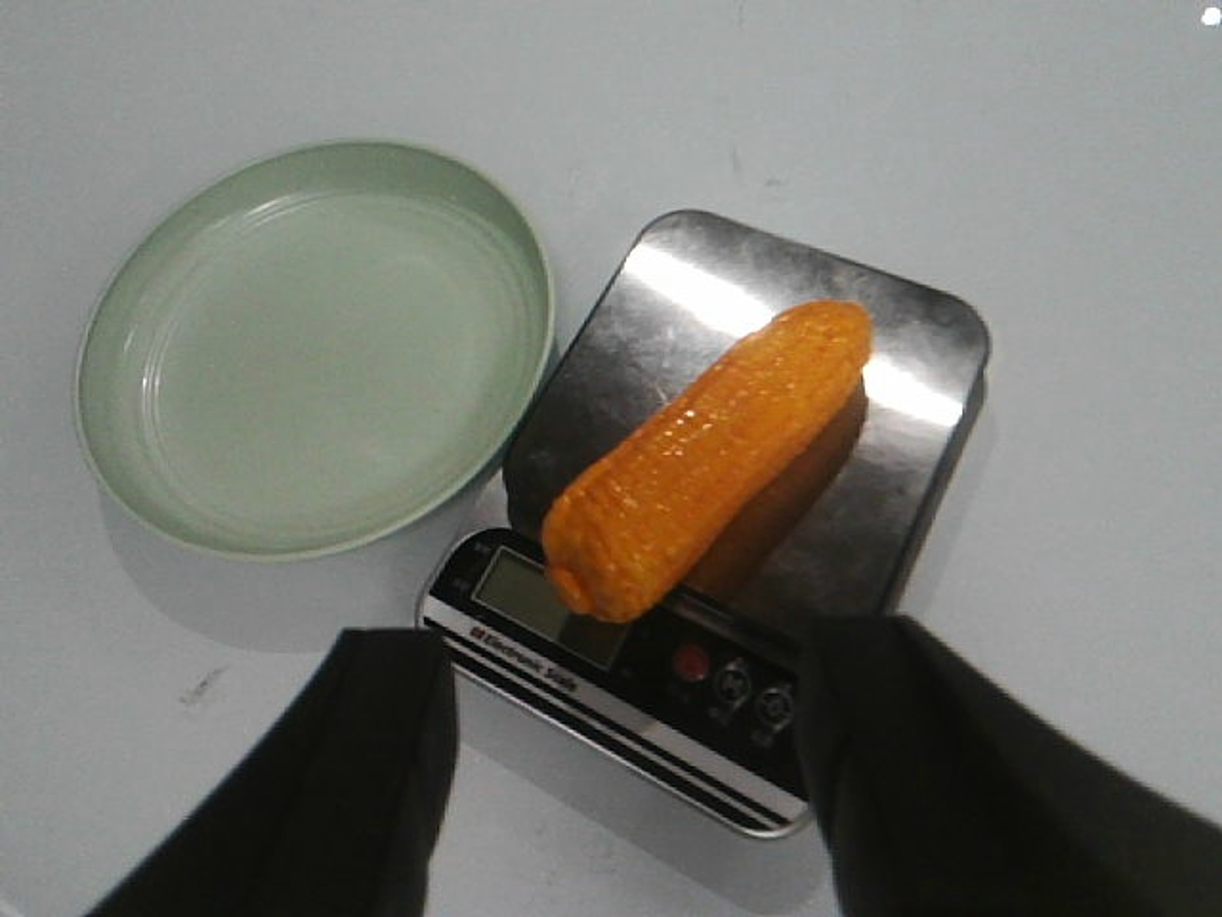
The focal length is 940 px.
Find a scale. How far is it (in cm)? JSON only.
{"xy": [684, 692], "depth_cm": 30.1}
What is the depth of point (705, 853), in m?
0.30
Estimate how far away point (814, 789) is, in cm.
10.4
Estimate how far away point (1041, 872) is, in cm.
7.1
